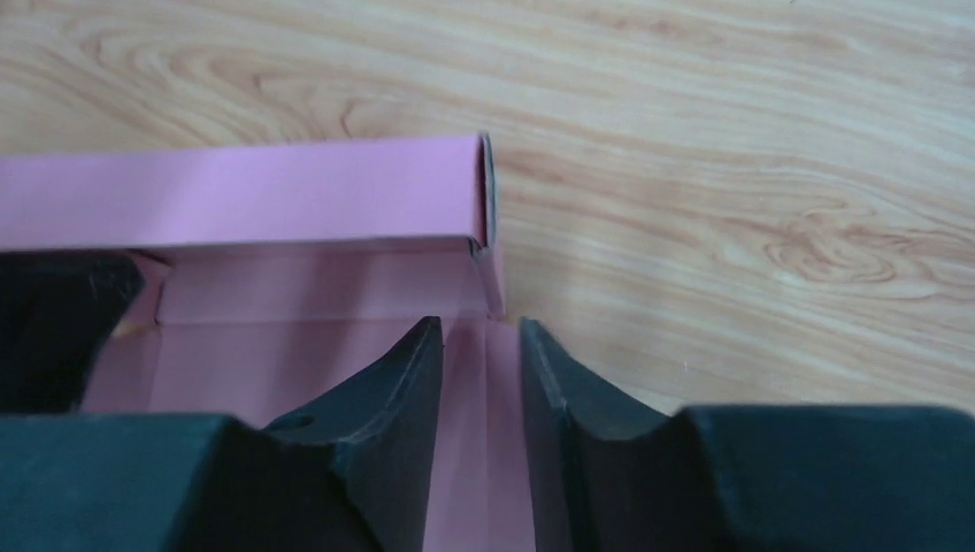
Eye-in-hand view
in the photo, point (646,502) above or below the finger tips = Below
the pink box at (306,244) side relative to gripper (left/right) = Left
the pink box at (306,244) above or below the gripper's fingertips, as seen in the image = Above
